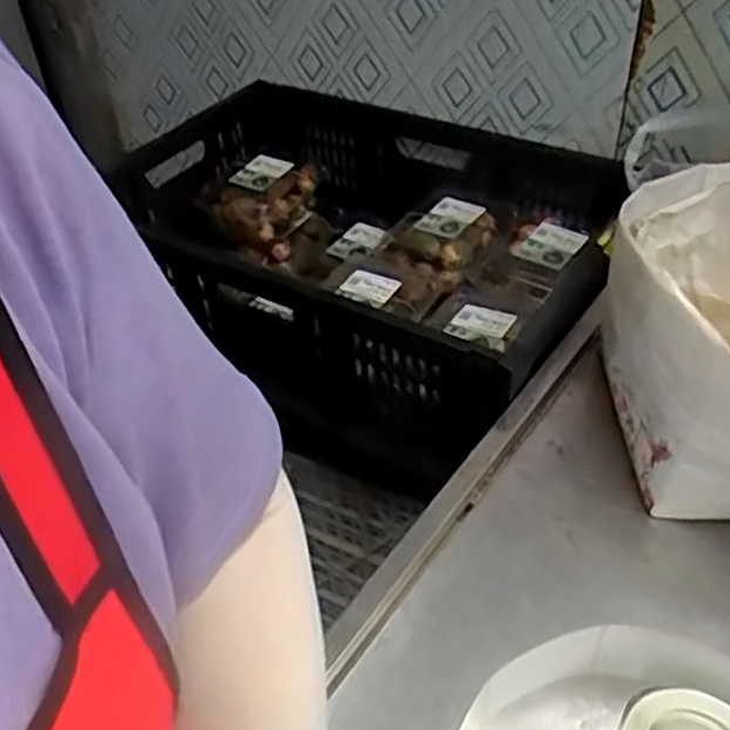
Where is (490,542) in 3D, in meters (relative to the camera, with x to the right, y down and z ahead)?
(0.098, 0.138, 0.614)

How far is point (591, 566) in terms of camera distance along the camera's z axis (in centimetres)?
59.0

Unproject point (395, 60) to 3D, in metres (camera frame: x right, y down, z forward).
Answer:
(0.039, -0.401, 1.026)

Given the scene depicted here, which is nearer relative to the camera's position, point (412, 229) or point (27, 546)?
point (27, 546)

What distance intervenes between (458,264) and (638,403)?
36.1 cm

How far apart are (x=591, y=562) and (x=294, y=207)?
68.6 centimetres

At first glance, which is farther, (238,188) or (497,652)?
(238,188)

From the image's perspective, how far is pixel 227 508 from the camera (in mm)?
351

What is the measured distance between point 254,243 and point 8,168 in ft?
2.857

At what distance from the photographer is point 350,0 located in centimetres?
101.2

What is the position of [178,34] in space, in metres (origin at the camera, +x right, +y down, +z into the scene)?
(-0.287, -0.508, 1.194)

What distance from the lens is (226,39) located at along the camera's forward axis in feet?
3.793

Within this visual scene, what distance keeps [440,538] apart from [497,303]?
0.354m

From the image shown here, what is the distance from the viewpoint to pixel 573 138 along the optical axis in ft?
3.174

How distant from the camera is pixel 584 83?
0.925m

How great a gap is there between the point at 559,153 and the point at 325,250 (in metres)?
0.349

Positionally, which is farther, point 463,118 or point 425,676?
point 463,118

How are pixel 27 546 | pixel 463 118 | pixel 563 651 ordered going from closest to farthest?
pixel 27 546, pixel 563 651, pixel 463 118

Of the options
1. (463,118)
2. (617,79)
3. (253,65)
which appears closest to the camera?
(617,79)

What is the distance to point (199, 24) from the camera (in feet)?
3.817

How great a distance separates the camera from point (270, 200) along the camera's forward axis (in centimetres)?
106.6

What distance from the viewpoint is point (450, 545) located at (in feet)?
2.016

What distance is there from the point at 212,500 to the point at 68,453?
114 millimetres
